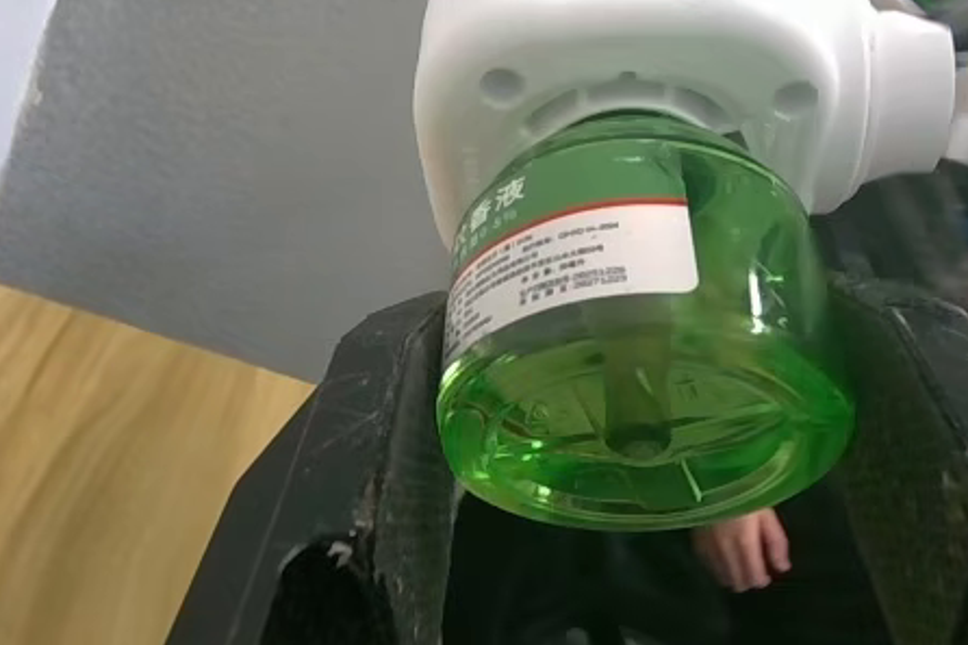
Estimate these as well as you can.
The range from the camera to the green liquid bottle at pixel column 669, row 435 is 8.7 cm.
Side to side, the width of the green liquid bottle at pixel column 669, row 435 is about 3.8 cm.
